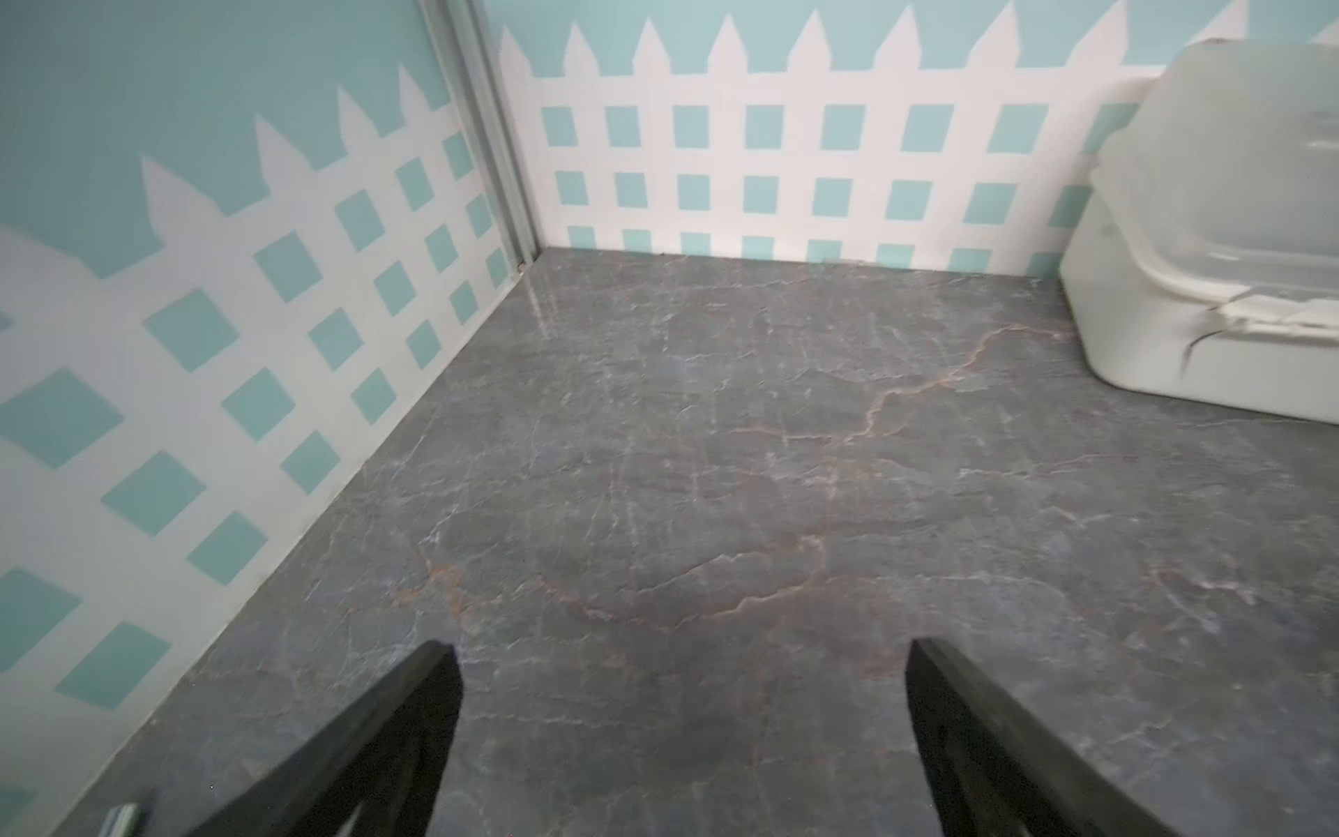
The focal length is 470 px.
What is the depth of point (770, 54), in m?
0.355
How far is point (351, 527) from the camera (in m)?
0.261
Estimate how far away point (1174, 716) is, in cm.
17.0
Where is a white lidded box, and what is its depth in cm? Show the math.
Location: (1195, 326)
Endpoints: (1199, 43), (1199, 400)
Apparent size = 400 - 43 = 357 px
Actual size ~ 19.0 cm
Depth = focal length * actual size / apparent size = 470 * 19.0 / 357 = 25.0 cm
